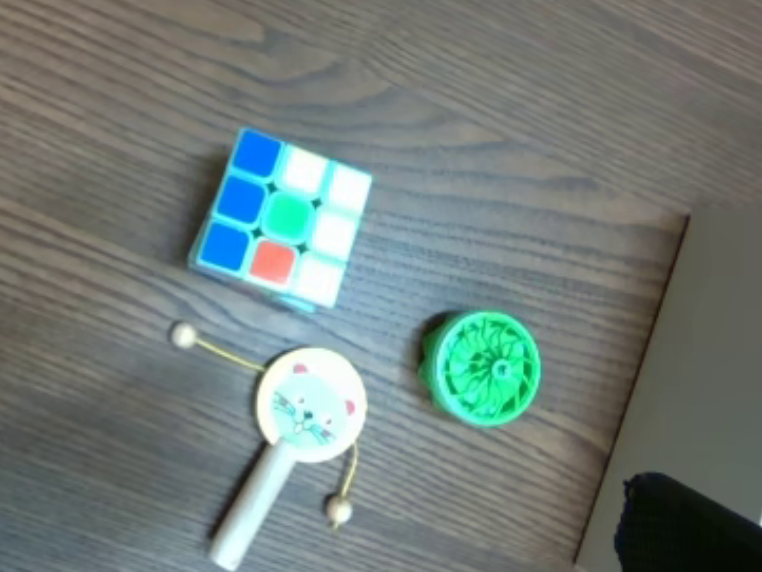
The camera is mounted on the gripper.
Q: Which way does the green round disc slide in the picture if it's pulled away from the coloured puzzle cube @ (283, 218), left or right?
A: right
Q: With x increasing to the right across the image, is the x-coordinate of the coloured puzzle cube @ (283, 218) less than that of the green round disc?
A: yes
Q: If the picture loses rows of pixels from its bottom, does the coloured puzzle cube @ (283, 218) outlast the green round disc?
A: yes
